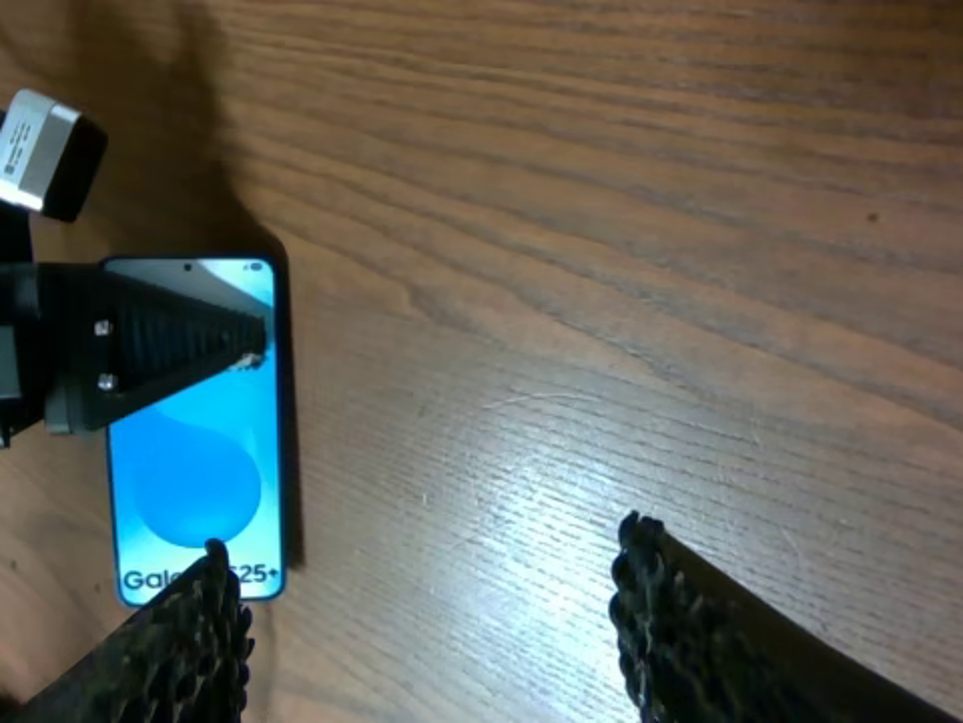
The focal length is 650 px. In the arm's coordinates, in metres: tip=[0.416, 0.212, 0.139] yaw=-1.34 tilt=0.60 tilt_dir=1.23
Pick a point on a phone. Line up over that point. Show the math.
Phone: at (201, 450)
Spot straight below the gripper: (624, 416)
Gap right in the picture ≈ -0.178 m
Gap up in the picture ≈ -0.030 m
Picture right, in the arm's axes = (cos(yaw), sin(yaw)) = (cos(-1.34), sin(-1.34)) = (0.229, -0.973)
Picture up, in the arm's axes = (-sin(yaw), cos(yaw)) = (0.973, 0.229)
Move = gap right × picture right + gap up × picture up = -0.178 × (0.229, -0.973) + (-0.030) × (0.973, 0.229) = (-0.070, 0.166) m
Target = tip + move = (0.416, 0.212) + (-0.070, 0.166) = (0.346, 0.378) m
Distance to move = √((-0.070)² + 0.166²) = 0.180 m
Lined up already (within 0.02 m)? 0.180 ≥ 0.02, so no
